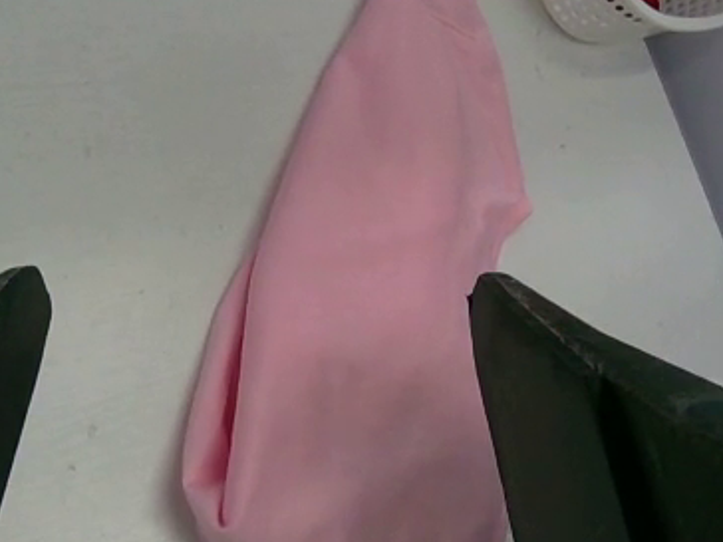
Q1. Distance from the point at (565, 34) to the point at (348, 36)?
[A] 14.3 centimetres
[B] 26.1 centimetres
A1. B

Q2. i need the depth for the point at (348, 36)
[A] 16.0 centimetres
[B] 8.6 centimetres
[C] 55.6 centimetres
[D] 29.8 centimetres
A2. C

Q3. Find the distance between the point at (74, 122) and the point at (171, 74).
[A] 15.1 centimetres
[B] 7.3 centimetres
[C] 31.6 centimetres
A3. B

Q4. Work out how far the point at (324, 155) is from the camera's viewpoint.
[A] 111.6 centimetres
[B] 242.4 centimetres
[C] 23.6 centimetres
[D] 51.4 centimetres
A4. D

Q5. Where along the depth axis is the point at (173, 282), counting from the camera?
[A] 82.2 centimetres
[B] 43.5 centimetres
[C] 23.1 centimetres
A5. B

Q6. Which is nearest the camera out of the point at (171, 74) and the point at (565, 34)?
[A] the point at (565, 34)
[B] the point at (171, 74)
A6. B

Q7. Find the distance between the point at (394, 495) and the camera.
[A] 47.9 centimetres
[B] 98.0 centimetres
A7. A

